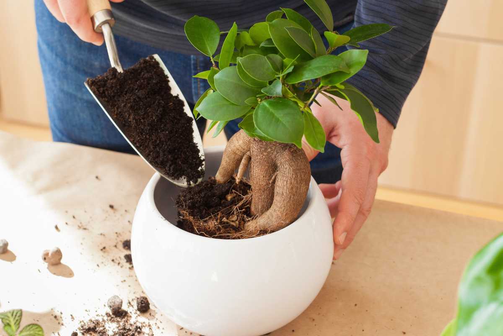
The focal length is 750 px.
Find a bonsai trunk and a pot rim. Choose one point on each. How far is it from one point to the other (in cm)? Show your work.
Bonsai trunk: at (268, 178), depth: about 79.2 cm
Pot rim: at (241, 240), depth: about 73.5 cm
Difference in the image plane: about 6.7 cm
Depth difference = 79.2 - 73.5 = 5.7 cm
Distance = sqrt(difference in the image plane^2 + depth difference^2) = sqrt(6.7^2 + 5.7^2) = 8.8 cm
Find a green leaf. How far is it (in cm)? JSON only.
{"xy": [316, 68], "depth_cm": 66.3}
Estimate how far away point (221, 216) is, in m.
0.811
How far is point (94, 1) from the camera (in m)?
0.918
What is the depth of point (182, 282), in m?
0.747
